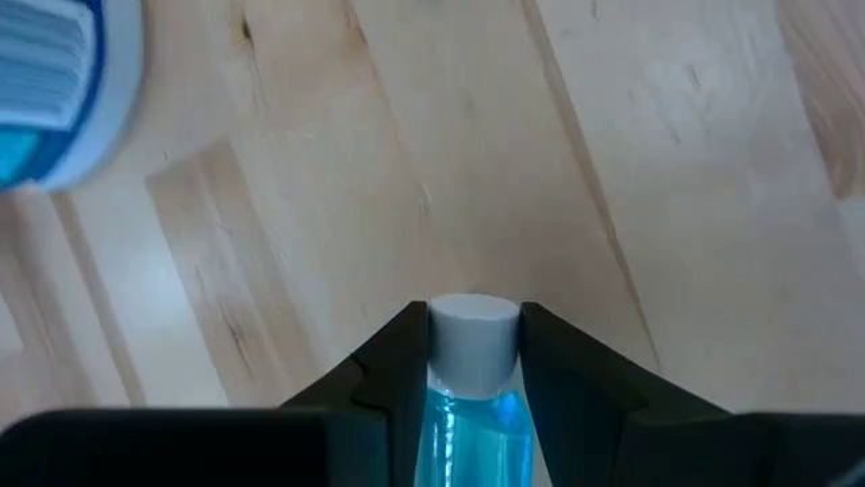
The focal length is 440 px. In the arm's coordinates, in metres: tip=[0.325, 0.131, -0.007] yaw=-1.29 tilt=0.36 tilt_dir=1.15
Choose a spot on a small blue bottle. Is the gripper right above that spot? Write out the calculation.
Small blue bottle: pixel (472, 392)
Going straight down, the gripper lands at: (475, 319)
Error right in the picture ≈ 0.001 m
Error up in the picture ≈ -0.013 m
Picture right, in the arm's axes = (cos(yaw), sin(yaw)) = (cos(-1.29), sin(-1.29)) = (0.277, -0.961)
Picture up, in the arm's axes = (-sin(yaw), cos(yaw)) = (0.961, 0.277)
Move = error right * picture right + error up * picture up = 0.001 * (0.277, -0.961) + (-0.013) * (0.961, 0.277) = (-0.012, -0.005) m
Goal = tip + move = (0.325, 0.131) + (-0.012, -0.005) = (0.313, 0.126) m
Distance to move = sqrt((-0.012)^2 + (-0.005)^2) = 0.013 m
Lined up (within 0.02 m)? 0.013 < 0.02, so yes
